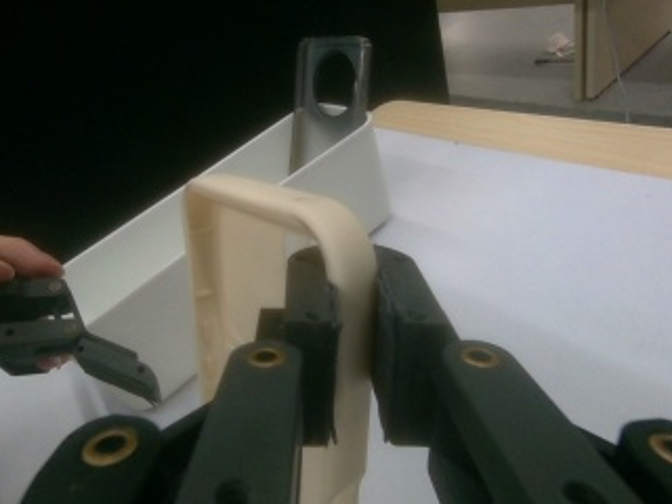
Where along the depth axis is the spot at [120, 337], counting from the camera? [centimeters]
28.1 centimetres

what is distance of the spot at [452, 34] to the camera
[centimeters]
266.6 centimetres

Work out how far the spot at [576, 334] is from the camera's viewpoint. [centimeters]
27.0 centimetres

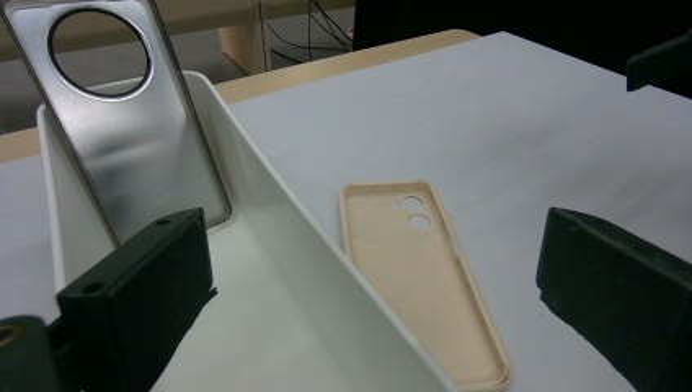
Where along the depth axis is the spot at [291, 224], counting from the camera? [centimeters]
17.7 centimetres

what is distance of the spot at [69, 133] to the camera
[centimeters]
21.3 centimetres

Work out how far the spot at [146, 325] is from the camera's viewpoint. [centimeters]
6.7 centimetres

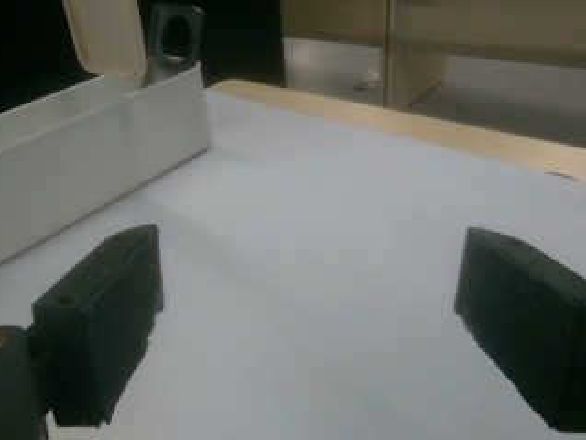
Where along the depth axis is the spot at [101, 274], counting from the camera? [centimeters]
7.1 centimetres

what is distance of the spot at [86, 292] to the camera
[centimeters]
6.5 centimetres

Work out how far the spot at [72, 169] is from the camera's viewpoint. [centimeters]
35.2 centimetres

